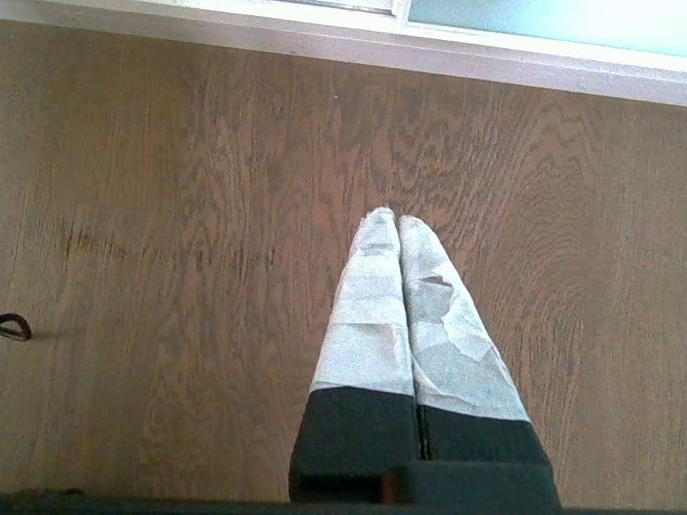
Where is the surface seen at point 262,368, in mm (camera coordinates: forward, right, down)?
(586, -96, 134)

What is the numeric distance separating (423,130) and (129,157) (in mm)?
365

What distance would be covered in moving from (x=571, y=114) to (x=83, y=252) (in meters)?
0.626

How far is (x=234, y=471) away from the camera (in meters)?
0.579

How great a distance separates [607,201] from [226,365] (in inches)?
19.99

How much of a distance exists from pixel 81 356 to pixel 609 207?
0.671 meters

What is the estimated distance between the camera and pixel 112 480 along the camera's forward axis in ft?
1.902

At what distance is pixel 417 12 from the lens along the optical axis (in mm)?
492

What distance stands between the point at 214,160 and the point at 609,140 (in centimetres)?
48.9

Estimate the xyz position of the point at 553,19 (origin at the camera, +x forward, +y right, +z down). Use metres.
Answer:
(0.470, 0.208, -0.235)

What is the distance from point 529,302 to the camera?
587 millimetres

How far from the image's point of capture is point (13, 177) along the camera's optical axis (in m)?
0.598

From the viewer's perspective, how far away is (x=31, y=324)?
1.934ft

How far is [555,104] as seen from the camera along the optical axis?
1.948 feet

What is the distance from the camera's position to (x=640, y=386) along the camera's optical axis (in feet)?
1.898

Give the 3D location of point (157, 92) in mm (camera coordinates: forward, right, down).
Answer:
(602, -230, -206)

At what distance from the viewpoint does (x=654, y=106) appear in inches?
23.26

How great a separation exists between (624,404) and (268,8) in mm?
623
